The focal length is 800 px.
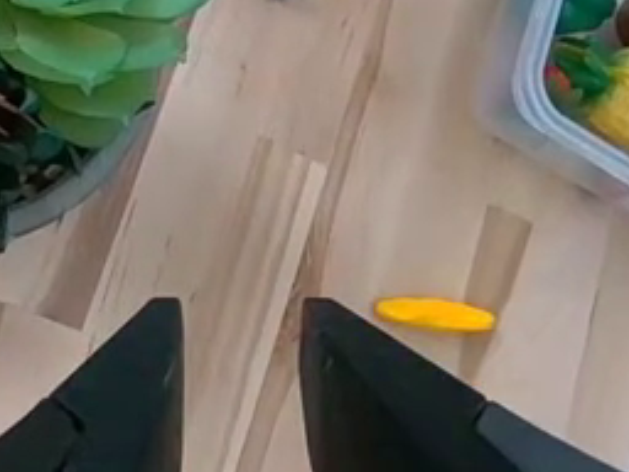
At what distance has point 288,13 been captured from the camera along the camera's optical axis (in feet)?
1.28

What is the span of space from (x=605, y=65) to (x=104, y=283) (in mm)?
285

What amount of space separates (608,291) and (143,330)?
0.42 metres

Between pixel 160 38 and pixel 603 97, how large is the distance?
12.14 inches

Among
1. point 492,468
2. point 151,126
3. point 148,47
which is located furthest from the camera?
point 151,126

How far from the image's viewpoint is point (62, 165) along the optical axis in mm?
200

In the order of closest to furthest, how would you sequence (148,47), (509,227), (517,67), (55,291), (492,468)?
(492,468) → (148,47) → (55,291) → (517,67) → (509,227)

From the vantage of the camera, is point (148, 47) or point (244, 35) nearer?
point (148, 47)

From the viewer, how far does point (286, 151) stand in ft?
1.26

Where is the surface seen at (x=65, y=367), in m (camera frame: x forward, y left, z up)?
(0.327, 0.105, -0.056)

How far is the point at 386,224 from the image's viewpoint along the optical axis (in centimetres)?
40.8

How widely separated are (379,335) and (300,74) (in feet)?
1.01

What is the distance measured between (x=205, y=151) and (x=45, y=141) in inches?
7.20

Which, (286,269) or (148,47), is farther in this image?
(286,269)

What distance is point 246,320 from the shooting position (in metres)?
0.37

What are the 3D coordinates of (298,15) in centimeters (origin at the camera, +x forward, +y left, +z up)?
(39.2, 0.9, 10.8)

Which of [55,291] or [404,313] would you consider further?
[404,313]

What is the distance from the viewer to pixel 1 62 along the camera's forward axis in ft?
0.57

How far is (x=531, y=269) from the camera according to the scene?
1.475ft

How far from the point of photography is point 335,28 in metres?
0.40

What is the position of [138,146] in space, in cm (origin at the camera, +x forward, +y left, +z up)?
(34.8, 7.9, 4.0)

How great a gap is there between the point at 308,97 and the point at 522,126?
10.0 cm

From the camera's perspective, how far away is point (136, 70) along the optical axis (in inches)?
7.61
